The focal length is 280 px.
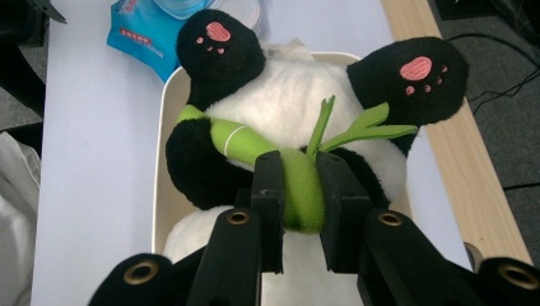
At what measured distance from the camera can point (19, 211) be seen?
0.39 m

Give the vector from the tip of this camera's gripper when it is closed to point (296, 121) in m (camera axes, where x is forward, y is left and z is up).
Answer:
(0.030, -0.005, 0.023)

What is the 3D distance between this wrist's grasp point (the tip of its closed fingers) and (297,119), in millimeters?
39

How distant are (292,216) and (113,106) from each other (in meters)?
0.37

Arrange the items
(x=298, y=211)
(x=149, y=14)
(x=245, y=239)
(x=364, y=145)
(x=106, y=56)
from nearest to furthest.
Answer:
(x=245, y=239)
(x=298, y=211)
(x=364, y=145)
(x=149, y=14)
(x=106, y=56)

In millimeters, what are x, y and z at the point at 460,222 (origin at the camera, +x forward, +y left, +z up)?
(362, -251, -92)

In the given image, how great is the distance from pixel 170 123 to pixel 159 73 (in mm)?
174

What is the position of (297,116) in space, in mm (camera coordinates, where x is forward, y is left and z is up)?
(143, -14, 19)

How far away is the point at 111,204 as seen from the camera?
0.34m

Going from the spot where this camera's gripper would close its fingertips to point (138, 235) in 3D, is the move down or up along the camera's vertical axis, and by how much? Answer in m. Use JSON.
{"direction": "down", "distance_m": 0.091}

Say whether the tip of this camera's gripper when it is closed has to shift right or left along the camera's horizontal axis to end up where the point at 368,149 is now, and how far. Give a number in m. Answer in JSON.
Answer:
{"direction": "right", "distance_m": 0.040}

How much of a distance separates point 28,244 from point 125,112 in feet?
0.79

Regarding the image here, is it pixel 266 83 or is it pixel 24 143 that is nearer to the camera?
pixel 266 83

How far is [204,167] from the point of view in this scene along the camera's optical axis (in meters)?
0.14

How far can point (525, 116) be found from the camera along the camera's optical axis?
116.8 centimetres

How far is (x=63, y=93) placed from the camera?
1.246 feet

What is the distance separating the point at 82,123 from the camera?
36.8 cm

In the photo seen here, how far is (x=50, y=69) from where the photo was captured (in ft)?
1.28

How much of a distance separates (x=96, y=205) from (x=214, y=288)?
0.35m

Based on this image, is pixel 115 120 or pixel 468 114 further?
pixel 468 114

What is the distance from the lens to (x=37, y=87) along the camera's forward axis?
51.3 centimetres

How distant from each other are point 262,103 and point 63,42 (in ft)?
1.36

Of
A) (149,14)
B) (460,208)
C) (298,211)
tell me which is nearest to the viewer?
(298,211)

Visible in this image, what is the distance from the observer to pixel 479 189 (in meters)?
0.38

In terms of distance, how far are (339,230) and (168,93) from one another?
0.627 feet

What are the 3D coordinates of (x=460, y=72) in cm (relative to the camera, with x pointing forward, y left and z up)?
(12.5, -8.7, 3.7)

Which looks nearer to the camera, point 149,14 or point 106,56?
point 149,14
